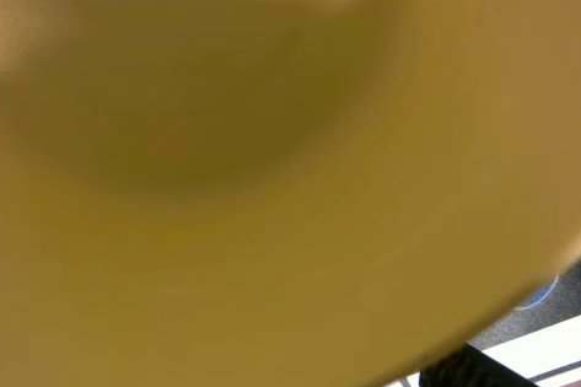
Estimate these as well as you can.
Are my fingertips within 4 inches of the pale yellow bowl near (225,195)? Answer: Yes.
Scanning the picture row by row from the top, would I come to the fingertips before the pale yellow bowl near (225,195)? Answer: No.
